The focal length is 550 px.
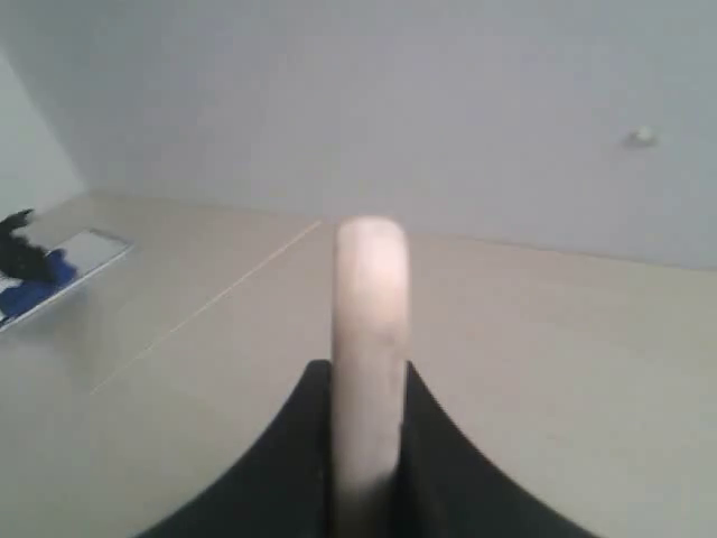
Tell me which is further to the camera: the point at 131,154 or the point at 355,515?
the point at 131,154

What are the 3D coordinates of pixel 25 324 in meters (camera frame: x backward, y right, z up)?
(-0.992, -0.590, -0.137)

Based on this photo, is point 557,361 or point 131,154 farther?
point 131,154

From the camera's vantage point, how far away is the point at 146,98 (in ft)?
3.613

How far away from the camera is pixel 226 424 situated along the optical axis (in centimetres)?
54.0

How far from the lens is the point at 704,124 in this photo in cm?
40.8

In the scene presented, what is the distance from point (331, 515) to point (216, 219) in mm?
1057

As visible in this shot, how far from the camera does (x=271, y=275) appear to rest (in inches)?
31.14

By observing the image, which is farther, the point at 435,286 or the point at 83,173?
the point at 83,173

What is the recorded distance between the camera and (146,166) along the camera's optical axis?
1.326 m

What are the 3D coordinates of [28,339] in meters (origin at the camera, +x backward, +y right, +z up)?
(-0.928, -0.546, -0.153)

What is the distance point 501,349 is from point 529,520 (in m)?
0.440

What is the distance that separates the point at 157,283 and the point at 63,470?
0.394 m

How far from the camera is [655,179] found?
0.457 metres

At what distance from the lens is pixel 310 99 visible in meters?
0.727

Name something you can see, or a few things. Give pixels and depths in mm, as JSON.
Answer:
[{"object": "handle", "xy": [371, 336], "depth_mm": 81}]

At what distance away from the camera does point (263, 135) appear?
0.862 metres

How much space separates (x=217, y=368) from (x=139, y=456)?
0.122 m
